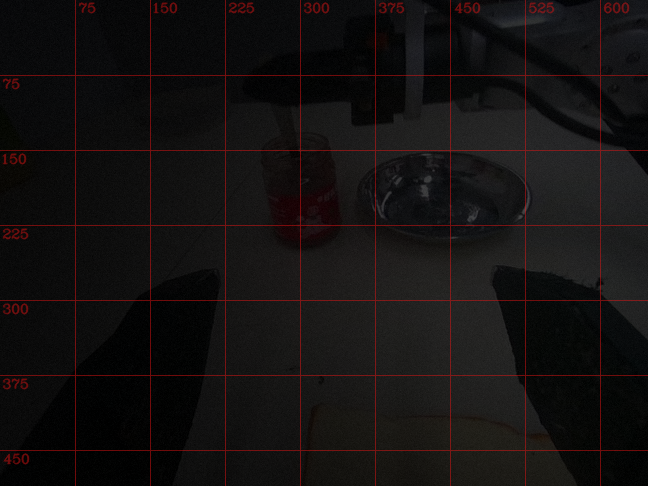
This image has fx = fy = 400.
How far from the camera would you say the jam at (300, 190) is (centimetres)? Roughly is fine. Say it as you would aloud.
Twenty-nine centimetres
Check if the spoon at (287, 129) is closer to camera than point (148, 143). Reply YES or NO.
YES
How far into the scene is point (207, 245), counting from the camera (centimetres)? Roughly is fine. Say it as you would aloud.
Thirty-four centimetres
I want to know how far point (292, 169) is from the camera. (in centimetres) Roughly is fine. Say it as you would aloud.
Twenty-eight centimetres
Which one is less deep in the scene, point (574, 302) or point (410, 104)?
Point (574, 302)
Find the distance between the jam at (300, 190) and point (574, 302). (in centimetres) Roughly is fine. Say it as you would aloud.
Twenty-three centimetres
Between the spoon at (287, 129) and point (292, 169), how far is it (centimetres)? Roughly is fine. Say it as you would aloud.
Three centimetres
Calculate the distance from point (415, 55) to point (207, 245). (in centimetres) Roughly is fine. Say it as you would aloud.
Twenty-two centimetres
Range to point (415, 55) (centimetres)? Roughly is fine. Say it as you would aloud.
Twenty-one centimetres
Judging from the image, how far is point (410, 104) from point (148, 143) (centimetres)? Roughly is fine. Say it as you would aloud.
Forty-four centimetres
